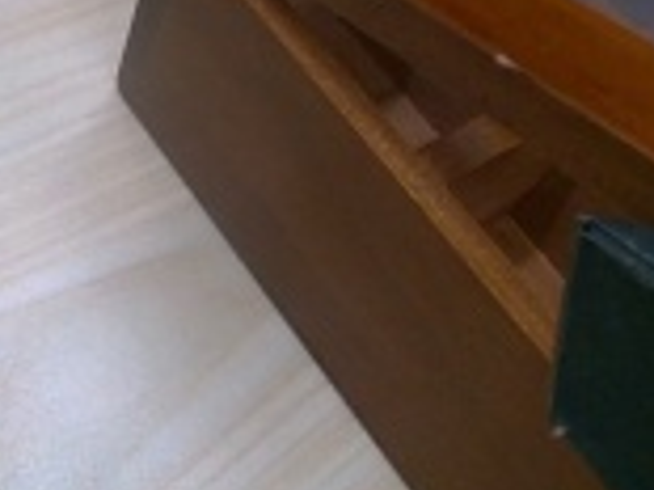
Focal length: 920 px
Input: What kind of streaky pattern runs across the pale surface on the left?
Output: Woodgrain
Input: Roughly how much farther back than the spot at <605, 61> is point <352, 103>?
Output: 2.3 cm
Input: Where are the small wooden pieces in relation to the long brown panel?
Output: Behind it, inside the opening
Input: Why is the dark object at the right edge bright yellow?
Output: It isn't yellow; it's dark green
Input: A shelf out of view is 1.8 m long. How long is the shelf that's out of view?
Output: 1.8 m
